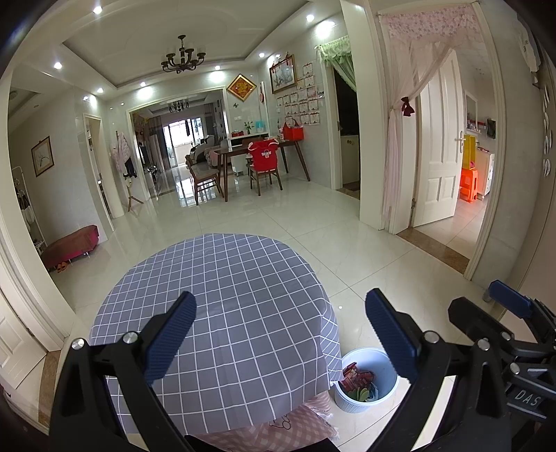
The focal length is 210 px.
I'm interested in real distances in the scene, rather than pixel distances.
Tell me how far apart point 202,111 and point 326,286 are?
5.354m

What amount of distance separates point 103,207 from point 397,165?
3.921 metres

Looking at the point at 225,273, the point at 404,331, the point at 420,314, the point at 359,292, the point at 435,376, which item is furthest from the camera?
the point at 359,292

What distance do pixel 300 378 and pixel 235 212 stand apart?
259.4 cm

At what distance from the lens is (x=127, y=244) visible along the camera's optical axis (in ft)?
7.554

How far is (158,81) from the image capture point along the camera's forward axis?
10.102 feet

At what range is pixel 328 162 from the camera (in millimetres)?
2959

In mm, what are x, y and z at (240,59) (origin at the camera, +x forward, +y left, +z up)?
(3252, 791, 3548)

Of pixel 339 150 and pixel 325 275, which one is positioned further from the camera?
pixel 339 150

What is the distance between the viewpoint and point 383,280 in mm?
1355

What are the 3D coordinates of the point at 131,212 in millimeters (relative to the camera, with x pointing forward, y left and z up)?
(3569, 2985, 425)

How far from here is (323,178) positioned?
3214mm

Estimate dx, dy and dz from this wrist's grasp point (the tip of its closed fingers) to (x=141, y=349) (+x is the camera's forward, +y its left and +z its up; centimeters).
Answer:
(-6.6, 5.5, -1.2)

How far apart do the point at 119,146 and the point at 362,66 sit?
4.302m

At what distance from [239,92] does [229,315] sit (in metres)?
4.943

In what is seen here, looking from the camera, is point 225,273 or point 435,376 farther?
point 225,273

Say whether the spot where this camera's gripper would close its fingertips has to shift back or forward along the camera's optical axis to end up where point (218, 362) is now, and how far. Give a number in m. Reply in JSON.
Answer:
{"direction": "forward", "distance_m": 0.163}

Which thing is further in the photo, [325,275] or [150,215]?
[150,215]

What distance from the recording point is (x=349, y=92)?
94.71 inches

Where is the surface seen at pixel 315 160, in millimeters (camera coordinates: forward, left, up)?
(3241, -571, 1157)

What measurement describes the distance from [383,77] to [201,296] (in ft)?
6.347

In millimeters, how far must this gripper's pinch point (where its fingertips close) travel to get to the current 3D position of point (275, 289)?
323

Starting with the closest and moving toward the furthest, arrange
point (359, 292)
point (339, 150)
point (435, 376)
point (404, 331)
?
point (435, 376), point (404, 331), point (359, 292), point (339, 150)

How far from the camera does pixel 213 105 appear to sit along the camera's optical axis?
468.2cm

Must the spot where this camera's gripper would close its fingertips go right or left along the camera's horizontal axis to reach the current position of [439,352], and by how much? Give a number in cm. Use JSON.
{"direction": "right", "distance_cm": 6.1}

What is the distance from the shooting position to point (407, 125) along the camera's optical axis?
137.0 centimetres

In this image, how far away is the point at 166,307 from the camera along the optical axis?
0.414 metres
